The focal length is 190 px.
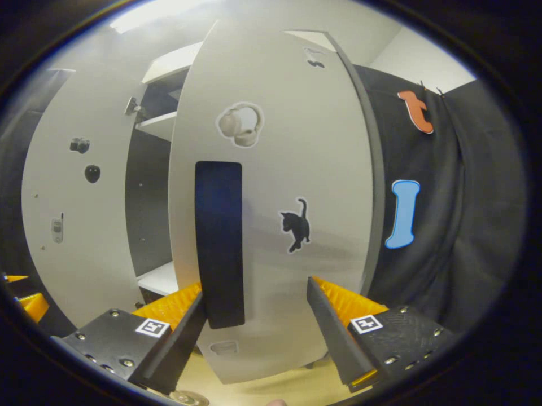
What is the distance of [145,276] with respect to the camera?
1.096 ft

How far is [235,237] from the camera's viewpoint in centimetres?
12.0

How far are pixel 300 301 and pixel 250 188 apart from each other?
0.145 metres

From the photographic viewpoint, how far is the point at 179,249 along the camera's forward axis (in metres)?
0.126

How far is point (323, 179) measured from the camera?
176mm

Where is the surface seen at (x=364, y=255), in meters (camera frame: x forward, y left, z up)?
(0.199, -0.121, -0.075)

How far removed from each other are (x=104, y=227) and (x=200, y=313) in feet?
1.032

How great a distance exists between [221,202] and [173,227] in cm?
5.0

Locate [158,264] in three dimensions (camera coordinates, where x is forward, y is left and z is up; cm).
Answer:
(40.3, 31.2, -19.6)

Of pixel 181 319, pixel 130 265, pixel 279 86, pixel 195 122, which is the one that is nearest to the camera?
pixel 181 319

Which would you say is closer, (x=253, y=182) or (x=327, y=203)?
(x=253, y=182)

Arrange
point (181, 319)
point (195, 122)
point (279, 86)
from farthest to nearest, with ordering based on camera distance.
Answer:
1. point (279, 86)
2. point (195, 122)
3. point (181, 319)

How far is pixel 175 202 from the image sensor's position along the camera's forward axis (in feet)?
0.412

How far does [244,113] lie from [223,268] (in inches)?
5.94

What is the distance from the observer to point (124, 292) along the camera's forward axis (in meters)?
0.254

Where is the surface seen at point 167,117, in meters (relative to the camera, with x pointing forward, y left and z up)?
(0.313, 0.227, 0.224)

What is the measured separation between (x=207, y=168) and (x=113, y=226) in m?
0.332

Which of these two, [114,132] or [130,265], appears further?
[130,265]

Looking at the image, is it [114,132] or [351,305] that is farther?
[114,132]

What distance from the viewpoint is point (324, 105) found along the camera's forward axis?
0.586 ft

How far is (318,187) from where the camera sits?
0.572ft

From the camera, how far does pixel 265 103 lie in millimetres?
154

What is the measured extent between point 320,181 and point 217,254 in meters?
0.124
